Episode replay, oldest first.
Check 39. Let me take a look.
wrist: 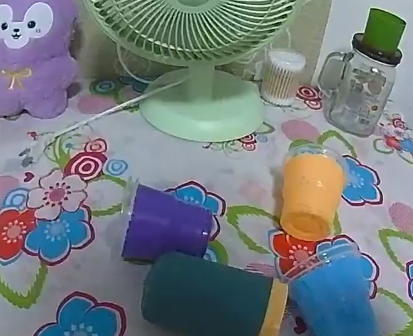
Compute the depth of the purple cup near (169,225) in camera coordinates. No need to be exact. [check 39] 332 millimetres
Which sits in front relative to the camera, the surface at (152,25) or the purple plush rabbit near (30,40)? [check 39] The surface at (152,25)
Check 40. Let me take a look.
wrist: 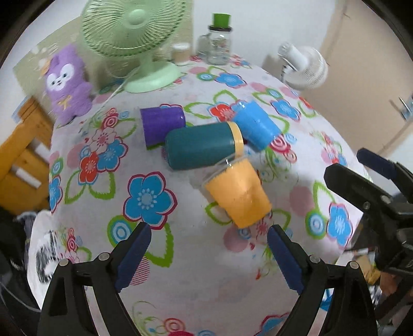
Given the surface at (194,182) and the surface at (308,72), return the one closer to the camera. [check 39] The surface at (194,182)
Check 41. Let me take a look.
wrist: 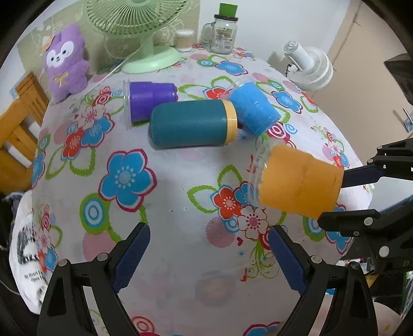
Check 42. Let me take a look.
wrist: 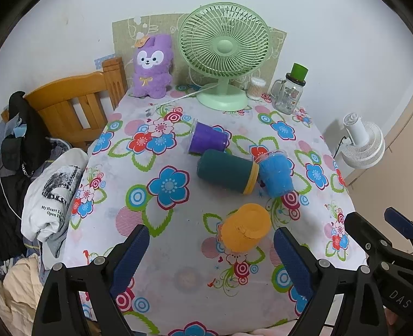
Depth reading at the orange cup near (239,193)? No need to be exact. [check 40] 182 millimetres
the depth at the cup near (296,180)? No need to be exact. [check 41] 115 millimetres
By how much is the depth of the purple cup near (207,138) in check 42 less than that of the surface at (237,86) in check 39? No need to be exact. 248 millimetres
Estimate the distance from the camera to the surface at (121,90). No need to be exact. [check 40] 356 millimetres
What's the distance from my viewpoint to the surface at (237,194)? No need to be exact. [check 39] 446 millimetres
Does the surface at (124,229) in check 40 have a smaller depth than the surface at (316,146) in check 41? Yes
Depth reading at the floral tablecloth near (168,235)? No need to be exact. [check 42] 268 millimetres
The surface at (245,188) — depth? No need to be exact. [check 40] 181 millimetres
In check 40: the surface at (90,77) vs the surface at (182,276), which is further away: The surface at (90,77)
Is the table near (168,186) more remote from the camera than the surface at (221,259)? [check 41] Yes
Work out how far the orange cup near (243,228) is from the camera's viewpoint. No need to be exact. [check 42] 207 millimetres
